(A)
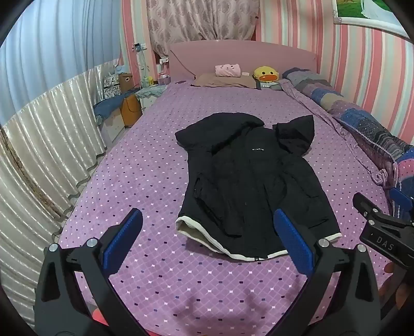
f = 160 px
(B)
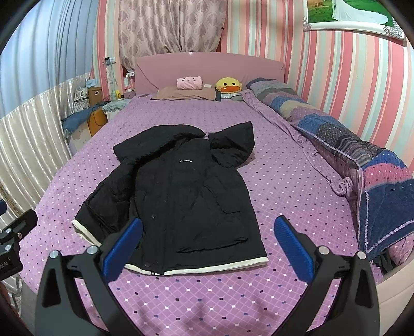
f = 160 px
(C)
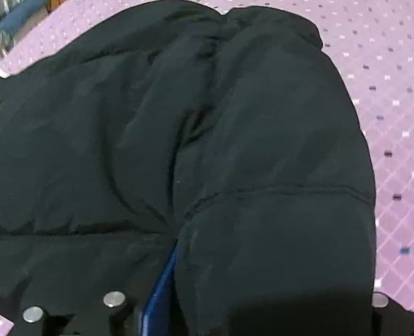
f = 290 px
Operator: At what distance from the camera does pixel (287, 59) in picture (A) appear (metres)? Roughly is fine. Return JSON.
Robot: {"value_m": 1.42}
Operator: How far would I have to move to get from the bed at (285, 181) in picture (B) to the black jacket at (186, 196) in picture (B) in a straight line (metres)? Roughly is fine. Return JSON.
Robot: {"value_m": 0.39}
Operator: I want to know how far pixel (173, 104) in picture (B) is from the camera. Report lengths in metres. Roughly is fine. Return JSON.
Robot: {"value_m": 1.33}
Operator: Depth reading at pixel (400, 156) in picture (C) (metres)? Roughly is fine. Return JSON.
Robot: {"value_m": 0.22}
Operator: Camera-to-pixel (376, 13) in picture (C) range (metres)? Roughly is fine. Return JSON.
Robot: {"value_m": 0.39}
